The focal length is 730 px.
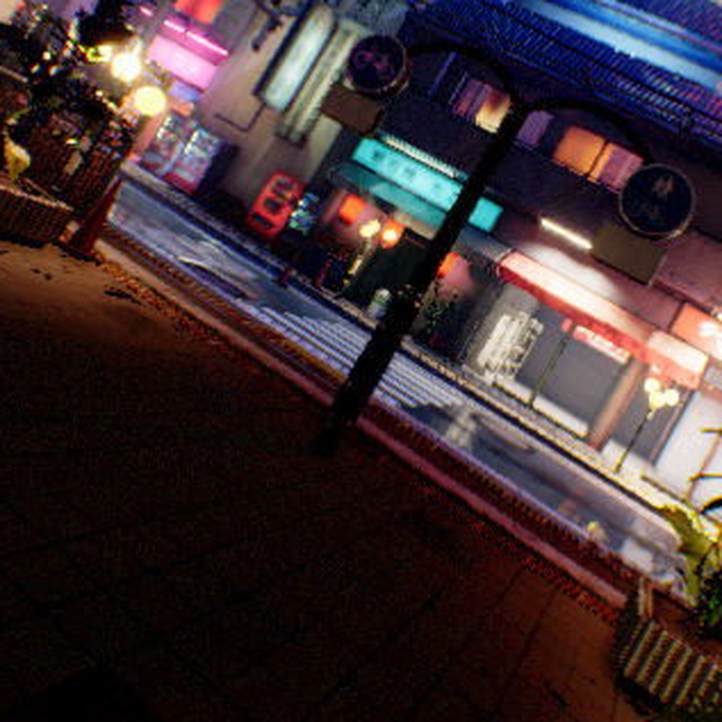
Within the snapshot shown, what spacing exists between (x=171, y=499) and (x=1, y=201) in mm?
3813

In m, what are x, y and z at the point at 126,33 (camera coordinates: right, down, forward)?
(-2.12, -3.00, 6.63)

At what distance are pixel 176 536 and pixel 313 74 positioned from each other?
2070 cm

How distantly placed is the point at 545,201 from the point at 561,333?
775 centimetres

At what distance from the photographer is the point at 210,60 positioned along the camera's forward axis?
79.0 ft

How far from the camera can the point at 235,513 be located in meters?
4.25

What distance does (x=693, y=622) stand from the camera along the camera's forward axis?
17.2ft

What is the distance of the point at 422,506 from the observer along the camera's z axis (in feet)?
19.7

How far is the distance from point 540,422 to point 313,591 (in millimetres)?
13601

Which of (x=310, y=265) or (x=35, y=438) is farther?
(x=310, y=265)

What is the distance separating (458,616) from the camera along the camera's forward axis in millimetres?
4487

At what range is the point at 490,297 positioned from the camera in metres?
18.1

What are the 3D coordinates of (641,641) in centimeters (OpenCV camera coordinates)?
(177, 173, 467)

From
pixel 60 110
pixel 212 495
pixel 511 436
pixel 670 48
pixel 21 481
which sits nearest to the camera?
pixel 21 481

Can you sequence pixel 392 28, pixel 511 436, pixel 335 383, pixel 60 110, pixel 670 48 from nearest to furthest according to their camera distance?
1. pixel 60 110
2. pixel 335 383
3. pixel 511 436
4. pixel 670 48
5. pixel 392 28

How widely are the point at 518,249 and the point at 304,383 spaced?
450 inches

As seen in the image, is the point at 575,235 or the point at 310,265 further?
the point at 310,265

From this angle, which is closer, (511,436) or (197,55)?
(511,436)

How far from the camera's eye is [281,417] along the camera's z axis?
246 inches

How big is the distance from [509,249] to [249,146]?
9.66m

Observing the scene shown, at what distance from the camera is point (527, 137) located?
18095 millimetres

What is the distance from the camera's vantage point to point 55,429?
13.4 feet

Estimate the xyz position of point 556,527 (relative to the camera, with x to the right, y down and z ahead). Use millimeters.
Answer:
(2256, 1861, 8433)
